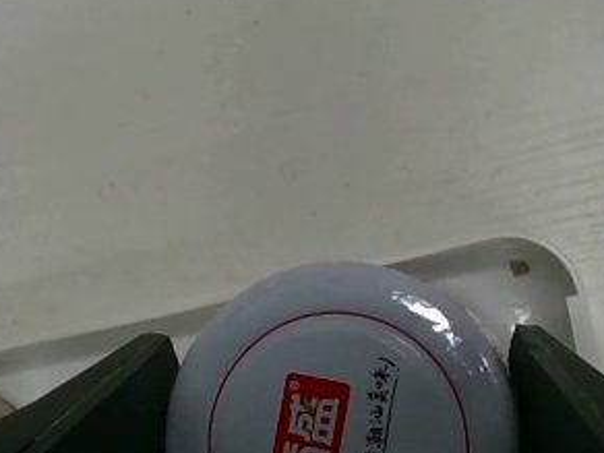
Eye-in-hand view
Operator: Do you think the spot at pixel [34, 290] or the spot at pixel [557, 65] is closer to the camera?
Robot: spot at pixel [557, 65]
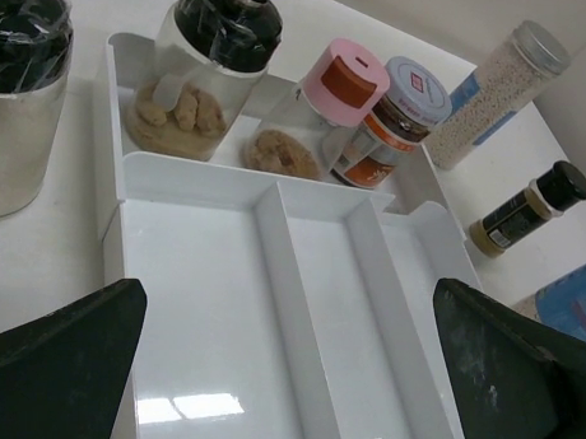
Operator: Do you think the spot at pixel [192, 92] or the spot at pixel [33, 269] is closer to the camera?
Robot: spot at pixel [33, 269]
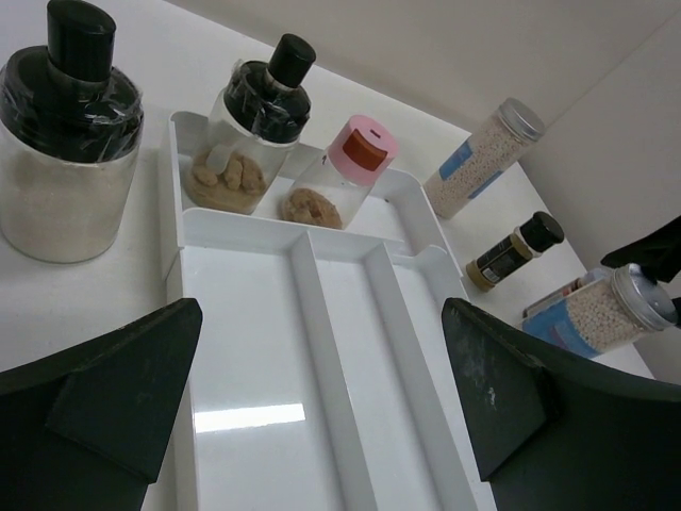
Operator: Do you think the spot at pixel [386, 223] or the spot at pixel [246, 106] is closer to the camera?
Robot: spot at pixel [246, 106]
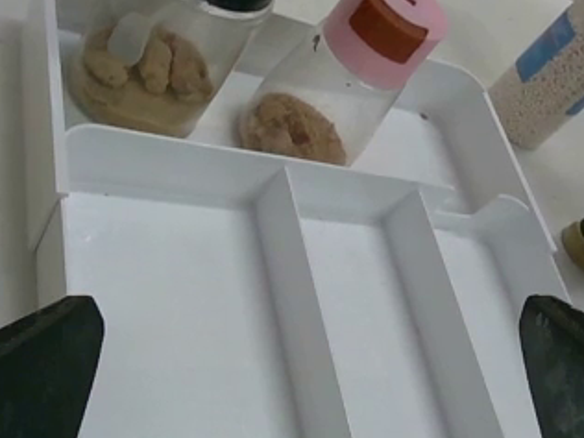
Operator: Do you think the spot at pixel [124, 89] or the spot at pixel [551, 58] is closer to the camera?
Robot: spot at pixel [124, 89]
